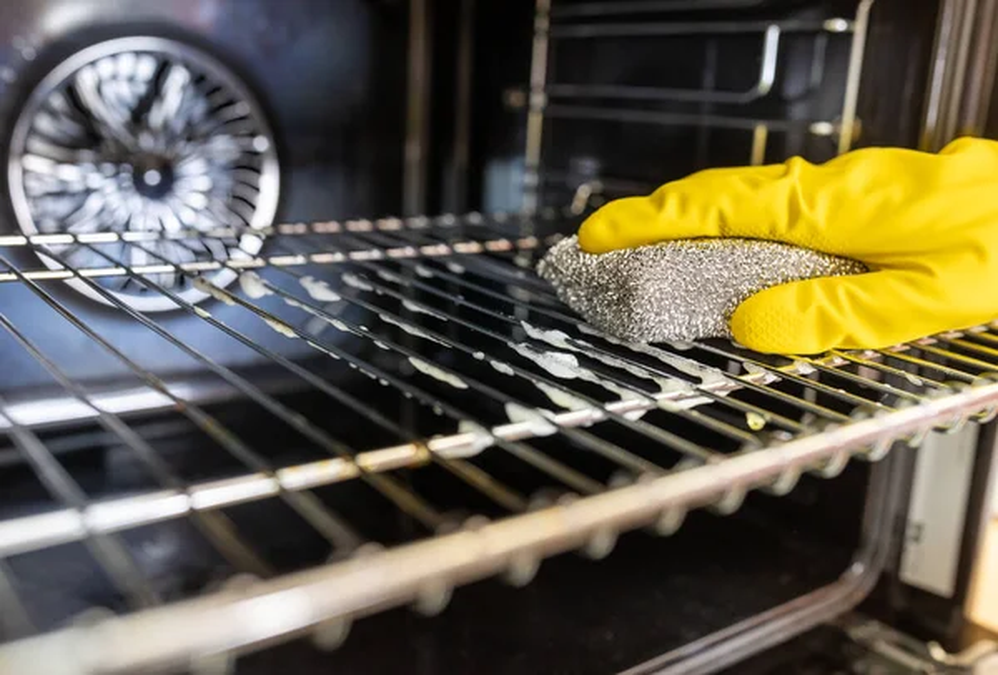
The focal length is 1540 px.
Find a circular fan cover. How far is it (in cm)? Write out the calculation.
Position in the image: (143, 163)
Endpoints: (17, 127), (276, 203)
Size in pixels = √((276 - 17)² + (203 - 127)²) = 270 px
True size ≈ 13.8 cm
Depth = focal length · true size / size in pixels = 1540 · 13.8 / 270 = 78.7 cm
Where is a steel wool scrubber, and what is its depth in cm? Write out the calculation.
Position in the image: (677, 283)
Endpoints: (558, 293), (864, 270)
Size in pixels = √((864 - 558)² + (293 - 270)²) = 307 px
True size ≈ 11.8 cm
Depth = focal length · true size / size in pixels = 1540 · 11.8 / 307 = 59.2 cm
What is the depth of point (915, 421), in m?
0.503
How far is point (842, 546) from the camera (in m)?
0.771
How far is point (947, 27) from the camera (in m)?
0.669
